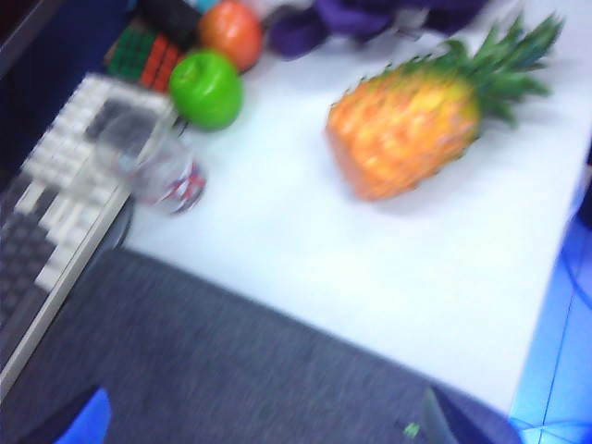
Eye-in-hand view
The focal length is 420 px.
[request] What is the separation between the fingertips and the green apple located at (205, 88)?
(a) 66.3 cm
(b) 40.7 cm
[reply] b
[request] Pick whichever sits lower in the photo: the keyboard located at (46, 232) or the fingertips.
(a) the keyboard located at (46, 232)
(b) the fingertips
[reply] b
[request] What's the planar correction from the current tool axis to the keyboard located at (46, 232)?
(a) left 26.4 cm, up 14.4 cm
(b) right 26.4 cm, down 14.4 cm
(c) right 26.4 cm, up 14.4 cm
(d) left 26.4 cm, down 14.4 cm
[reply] d
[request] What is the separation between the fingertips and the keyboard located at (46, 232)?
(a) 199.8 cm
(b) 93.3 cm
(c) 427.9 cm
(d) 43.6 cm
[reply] d
